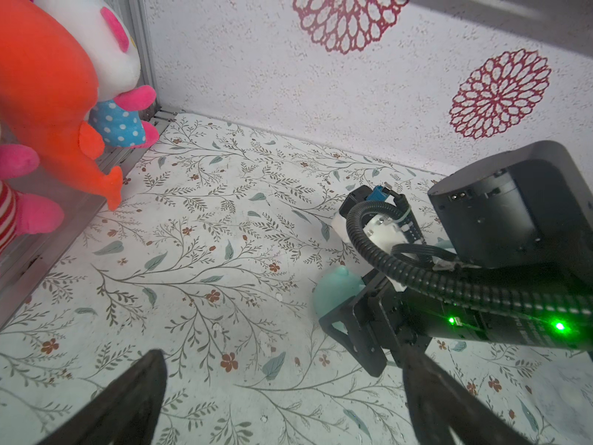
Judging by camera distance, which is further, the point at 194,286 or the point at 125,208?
the point at 125,208

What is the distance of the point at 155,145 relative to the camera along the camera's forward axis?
464mm

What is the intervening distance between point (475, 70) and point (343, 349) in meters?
0.533

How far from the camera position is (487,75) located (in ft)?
1.590

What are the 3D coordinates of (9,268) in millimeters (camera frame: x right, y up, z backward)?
(-329, -50, -276)

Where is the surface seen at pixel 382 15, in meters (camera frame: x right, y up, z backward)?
(0.149, 0.339, -0.434)

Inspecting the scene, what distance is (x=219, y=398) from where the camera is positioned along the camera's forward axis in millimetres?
250

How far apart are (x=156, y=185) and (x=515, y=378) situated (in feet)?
1.873

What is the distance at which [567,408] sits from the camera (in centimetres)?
31.6

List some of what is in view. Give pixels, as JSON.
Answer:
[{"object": "loose mint domed cap", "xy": [336, 293]}]

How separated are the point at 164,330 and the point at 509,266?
313mm

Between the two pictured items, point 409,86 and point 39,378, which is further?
point 409,86

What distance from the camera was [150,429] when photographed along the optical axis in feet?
0.277

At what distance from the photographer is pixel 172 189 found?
40.5 centimetres

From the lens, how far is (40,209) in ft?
0.852

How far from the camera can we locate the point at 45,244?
0.307m

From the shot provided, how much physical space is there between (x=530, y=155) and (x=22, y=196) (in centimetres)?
42.3

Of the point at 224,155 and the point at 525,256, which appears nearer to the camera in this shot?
the point at 525,256
